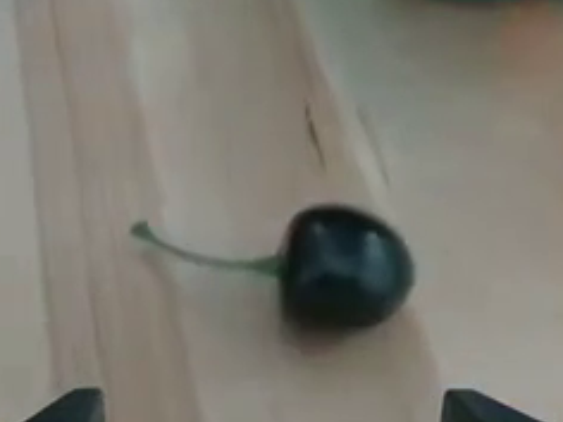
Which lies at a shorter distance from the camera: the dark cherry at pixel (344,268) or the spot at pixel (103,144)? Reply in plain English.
Of the dark cherry at pixel (344,268) and the spot at pixel (103,144), nearest the camera position is the dark cherry at pixel (344,268).
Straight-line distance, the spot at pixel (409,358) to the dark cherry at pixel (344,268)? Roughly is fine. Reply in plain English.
The estimated distance from the dark cherry at pixel (344,268) to the spot at pixel (409,358) is 1 in.
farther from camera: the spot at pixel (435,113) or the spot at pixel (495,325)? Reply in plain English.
Depth comparison of the spot at pixel (435,113) and the spot at pixel (495,325): the farther is the spot at pixel (435,113).
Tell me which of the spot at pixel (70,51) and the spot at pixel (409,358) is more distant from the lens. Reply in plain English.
Looking at the spot at pixel (70,51) and the spot at pixel (409,358), the one further back is the spot at pixel (70,51).
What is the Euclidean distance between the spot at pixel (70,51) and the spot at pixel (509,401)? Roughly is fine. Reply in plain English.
Straight-line distance, the spot at pixel (70,51) to the spot at pixel (509,401): 5 in.
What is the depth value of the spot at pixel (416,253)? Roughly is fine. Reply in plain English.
Along the camera's viewing axis, the spot at pixel (416,253) is 6 in out.
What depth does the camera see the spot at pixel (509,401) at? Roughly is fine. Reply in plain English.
The camera is separated from the spot at pixel (509,401) by 5 in.
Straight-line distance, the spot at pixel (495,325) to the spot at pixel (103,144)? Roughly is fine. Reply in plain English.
The distance of the spot at pixel (495,325) from the spot at pixel (103,144) is about 4 in.
